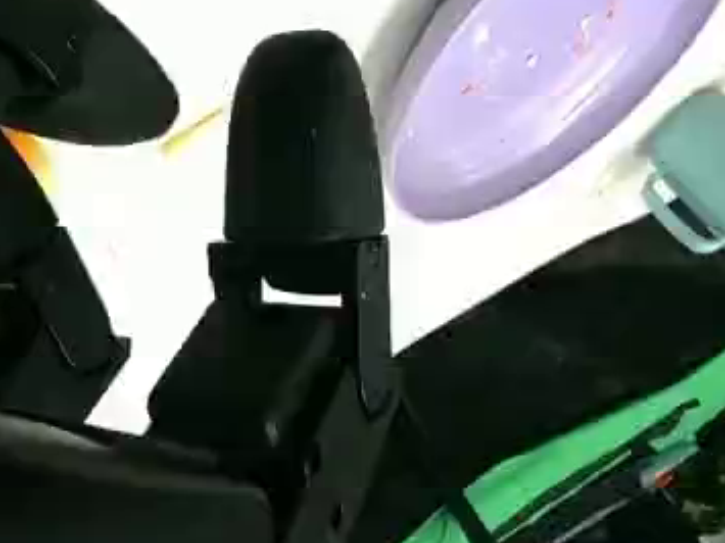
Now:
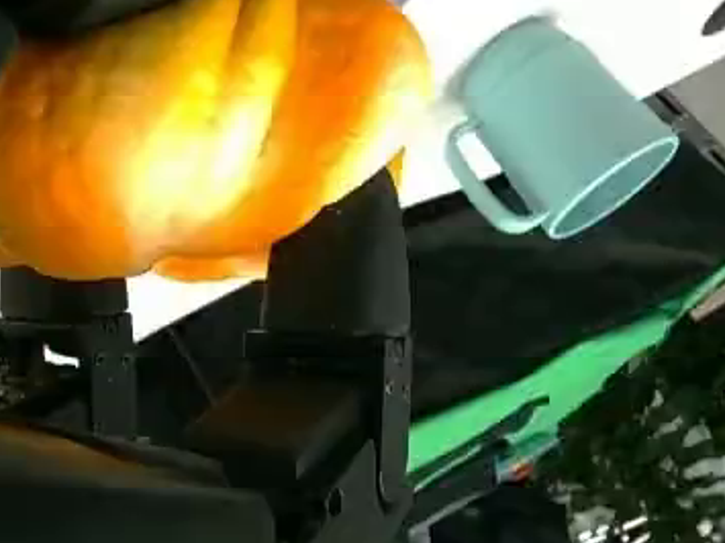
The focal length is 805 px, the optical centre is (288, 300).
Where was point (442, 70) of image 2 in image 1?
[638, 133]
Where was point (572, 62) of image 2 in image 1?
out of view
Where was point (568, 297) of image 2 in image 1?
[715, 307]
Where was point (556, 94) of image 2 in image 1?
out of view
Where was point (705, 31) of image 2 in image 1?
out of view
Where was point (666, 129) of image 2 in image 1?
out of view
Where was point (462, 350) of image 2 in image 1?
[623, 357]
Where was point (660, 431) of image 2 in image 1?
out of view
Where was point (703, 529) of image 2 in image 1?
out of view
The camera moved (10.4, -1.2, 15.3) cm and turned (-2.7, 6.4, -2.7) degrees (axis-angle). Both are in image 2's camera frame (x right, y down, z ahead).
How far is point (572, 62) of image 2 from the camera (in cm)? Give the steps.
In image 1: out of view, so can't triangulate
Depth ≈ 39.6 cm
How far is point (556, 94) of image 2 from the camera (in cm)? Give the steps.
In image 1: out of view, so can't triangulate
Depth ≈ 39.1 cm
